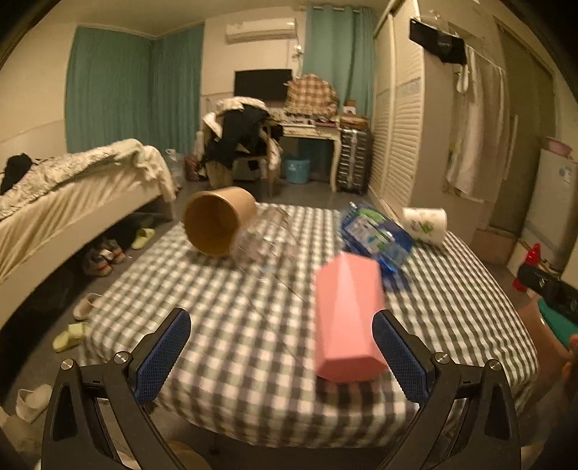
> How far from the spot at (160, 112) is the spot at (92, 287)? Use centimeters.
approximately 307.6 centimeters
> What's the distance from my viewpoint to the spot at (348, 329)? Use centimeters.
approximately 13.9 centimeters
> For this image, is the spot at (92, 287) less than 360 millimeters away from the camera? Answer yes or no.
no
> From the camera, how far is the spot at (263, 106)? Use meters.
approximately 1.565 meters
